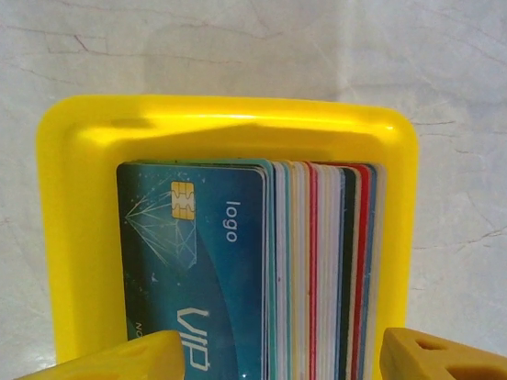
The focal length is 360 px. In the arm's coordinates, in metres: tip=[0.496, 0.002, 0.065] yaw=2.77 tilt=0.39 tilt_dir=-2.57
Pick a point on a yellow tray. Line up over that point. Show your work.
Yellow tray: at (74, 195)
Spot straight below the gripper: (276, 339)
Error right in the image ≈ -0.055 m
Error up in the image ≈ 0.039 m
Image right, in the arm's axes = (cos(yaw), sin(yaw)) = (cos(2.77), sin(2.77)) = (-0.932, 0.363)
Image up, in the arm's axes = (-sin(yaw), cos(yaw)) = (-0.363, -0.932)
Move = error right × image right + error up × image up = -0.055 × (-0.932, 0.363) + 0.039 × (-0.363, -0.932) = (0.037, -0.056) m
Goal = tip + move = (0.496, 0.002) + (0.037, -0.056) = (0.533, -0.054) m
Distance to move = √(0.037² + (-0.056)²) = 0.067 m
Already lined up (within 0.02 m)? 0.067 ≥ 0.02, so no
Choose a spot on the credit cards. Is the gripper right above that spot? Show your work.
Credit cards: at (217, 269)
Spot straight below the gripper: (276, 339)
Error right in the image ≈ -0.015 m
Error up in the image ≈ 0.020 m
Image right, in the arm's axes = (cos(yaw), sin(yaw)) = (cos(2.77), sin(2.77)) = (-0.932, 0.363)
Image up, in the arm's axes = (-sin(yaw), cos(yaw)) = (-0.363, -0.932)
Move = error right × image right + error up × image up = -0.015 × (-0.932, 0.363) + 0.020 × (-0.363, -0.932) = (0.007, -0.024) m
Goal = tip + move = (0.496, 0.002) + (0.007, -0.024) = (0.503, -0.022) m
Distance to move = √(0.007² + (-0.024)²) = 0.025 m
Lined up (within 0.02 m)? 0.025 ≥ 0.02, so no
